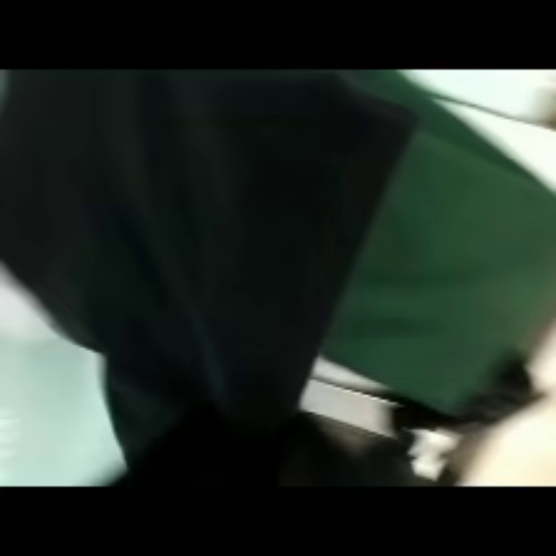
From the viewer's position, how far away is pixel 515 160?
1.288 feet

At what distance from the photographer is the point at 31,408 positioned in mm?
473

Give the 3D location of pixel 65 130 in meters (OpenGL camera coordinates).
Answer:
(-0.119, 0.121, -0.386)

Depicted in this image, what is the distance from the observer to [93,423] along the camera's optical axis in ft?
1.563

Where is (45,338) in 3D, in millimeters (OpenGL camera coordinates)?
(-155, -24, -451)

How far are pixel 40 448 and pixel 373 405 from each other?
0.281 metres

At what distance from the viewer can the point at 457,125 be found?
1.207ft

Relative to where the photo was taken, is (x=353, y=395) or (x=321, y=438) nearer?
(x=321, y=438)

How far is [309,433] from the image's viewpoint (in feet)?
0.538

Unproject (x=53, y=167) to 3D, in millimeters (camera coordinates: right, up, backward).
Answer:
(-130, 98, -393)

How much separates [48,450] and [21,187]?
0.735 ft

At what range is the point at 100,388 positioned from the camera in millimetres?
463

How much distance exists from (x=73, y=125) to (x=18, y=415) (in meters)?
0.243

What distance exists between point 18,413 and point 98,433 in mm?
67

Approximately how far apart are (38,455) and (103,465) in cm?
5.5

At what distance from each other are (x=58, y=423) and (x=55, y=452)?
0.097 ft

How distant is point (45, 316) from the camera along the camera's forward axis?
1.447 ft

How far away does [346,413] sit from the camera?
18.15 inches

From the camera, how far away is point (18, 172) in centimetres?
39.5

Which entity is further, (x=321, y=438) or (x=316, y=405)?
(x=316, y=405)

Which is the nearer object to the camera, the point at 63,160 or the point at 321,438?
the point at 321,438
